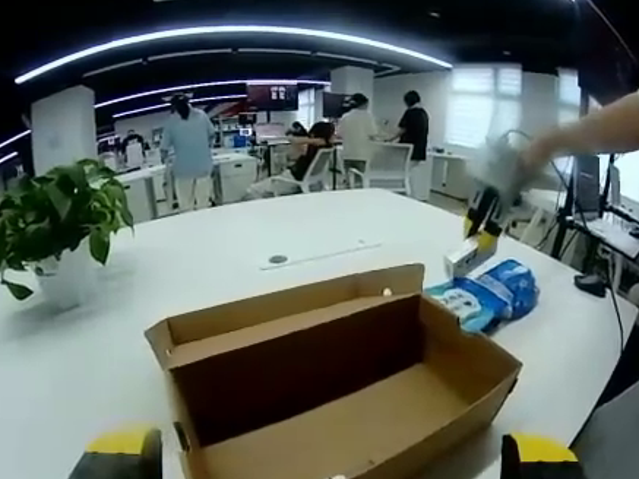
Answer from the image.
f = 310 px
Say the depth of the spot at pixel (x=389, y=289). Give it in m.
0.413 m
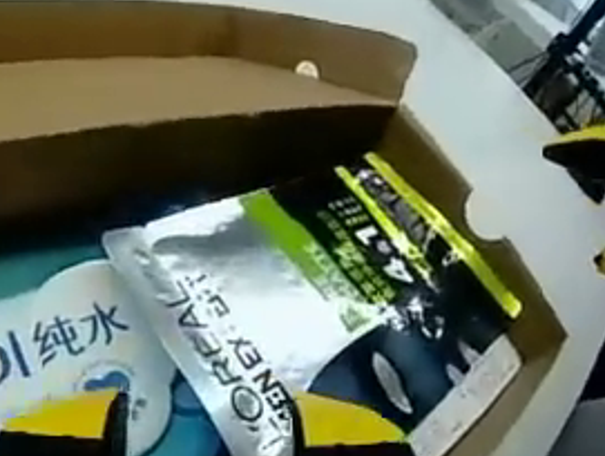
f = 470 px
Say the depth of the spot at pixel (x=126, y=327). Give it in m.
0.154 m
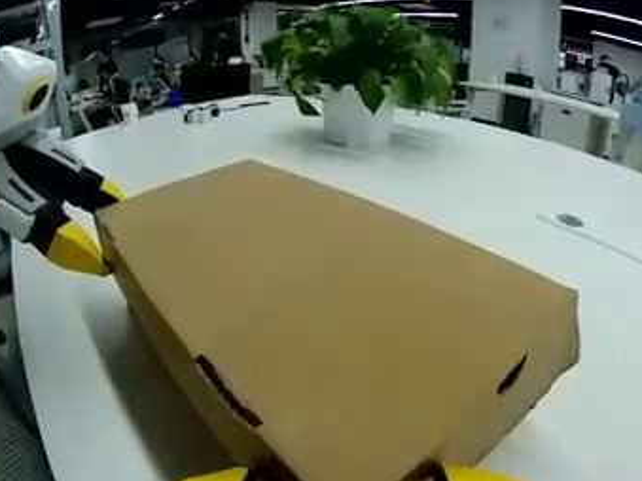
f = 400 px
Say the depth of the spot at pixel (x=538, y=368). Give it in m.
0.138 m
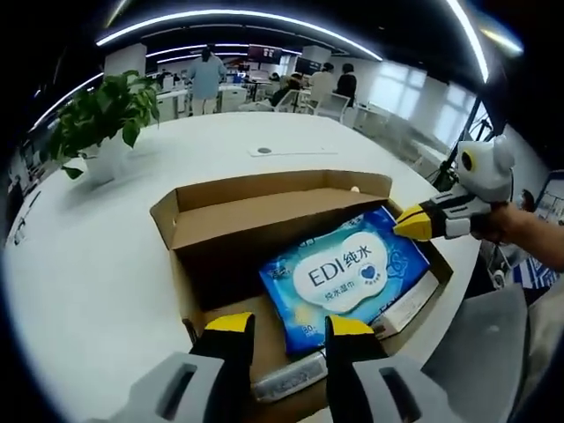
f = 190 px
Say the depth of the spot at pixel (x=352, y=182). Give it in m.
0.323 m
